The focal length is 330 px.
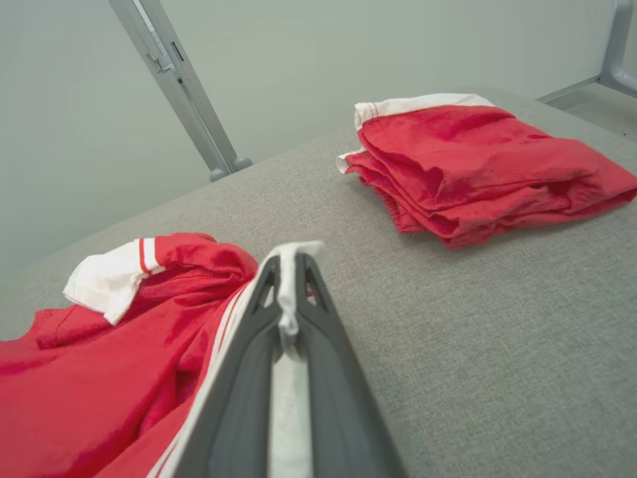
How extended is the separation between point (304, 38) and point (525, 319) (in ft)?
2.085

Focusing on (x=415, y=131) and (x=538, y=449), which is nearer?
(x=538, y=449)

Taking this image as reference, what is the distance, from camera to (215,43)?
23.52 inches

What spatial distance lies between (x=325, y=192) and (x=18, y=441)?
0.306 meters

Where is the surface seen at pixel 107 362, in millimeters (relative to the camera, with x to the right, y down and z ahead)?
(-143, 85, 204)

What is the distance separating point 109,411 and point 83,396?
0.027 m

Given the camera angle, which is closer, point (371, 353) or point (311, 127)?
point (371, 353)

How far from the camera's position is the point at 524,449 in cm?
17.0

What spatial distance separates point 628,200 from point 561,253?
0.068 m

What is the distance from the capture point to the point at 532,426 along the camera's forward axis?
0.575ft

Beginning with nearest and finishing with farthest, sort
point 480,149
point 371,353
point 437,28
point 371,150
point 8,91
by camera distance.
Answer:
point 371,353, point 480,149, point 371,150, point 8,91, point 437,28

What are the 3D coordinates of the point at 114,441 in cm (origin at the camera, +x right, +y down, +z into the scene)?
(-11.4, 11.5, 16.7)

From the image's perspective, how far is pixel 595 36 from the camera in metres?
0.810

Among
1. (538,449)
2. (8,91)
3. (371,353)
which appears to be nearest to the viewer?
(538,449)

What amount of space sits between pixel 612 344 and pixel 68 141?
2.754 feet

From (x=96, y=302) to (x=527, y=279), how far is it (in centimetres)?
32.1

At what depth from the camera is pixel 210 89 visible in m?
0.645

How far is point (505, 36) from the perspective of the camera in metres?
0.752

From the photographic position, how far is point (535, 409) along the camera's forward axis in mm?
180

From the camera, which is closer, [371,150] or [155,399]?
[155,399]

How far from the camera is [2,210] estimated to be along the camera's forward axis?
25.49 inches

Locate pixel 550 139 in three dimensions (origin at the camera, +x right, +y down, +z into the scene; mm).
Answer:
(181, -78, 272)

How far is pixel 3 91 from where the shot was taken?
52.1 centimetres
